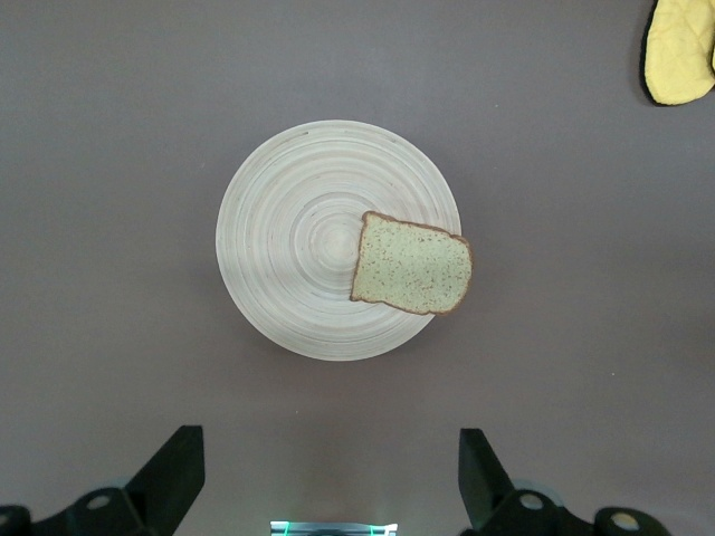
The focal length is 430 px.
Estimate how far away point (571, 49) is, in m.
0.518
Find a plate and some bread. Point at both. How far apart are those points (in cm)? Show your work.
Plate: at (298, 195), depth ≈ 53.9 cm
Bread: at (413, 268), depth ≈ 53.2 cm
Offset across the image ≈ 16.8 cm
Depth offset = 53.9 − 53.2 = 0.7 cm
Distance = √(offset across the image² + depth offset²) = √(16.8² + 0.7²) = 16.8 cm
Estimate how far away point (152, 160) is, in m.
0.537
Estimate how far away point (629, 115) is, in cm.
53.7
